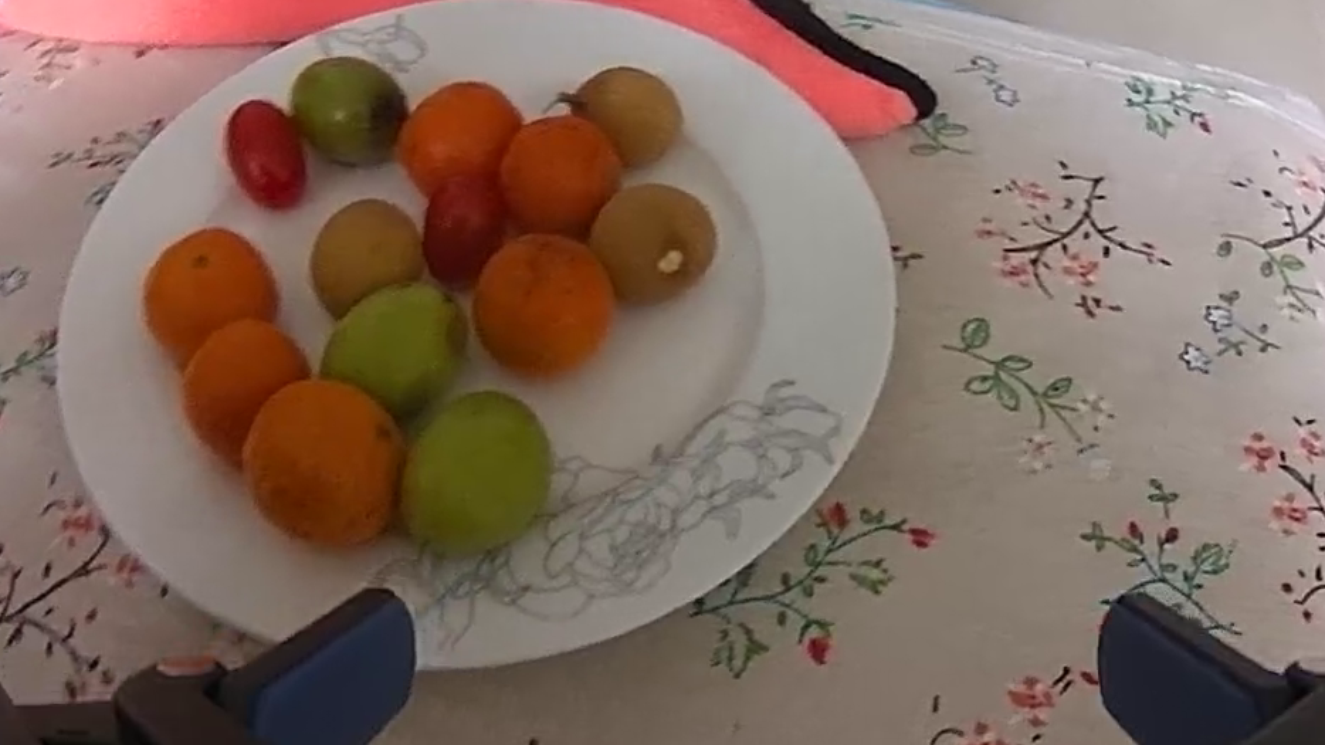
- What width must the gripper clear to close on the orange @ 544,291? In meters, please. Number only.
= 0.03
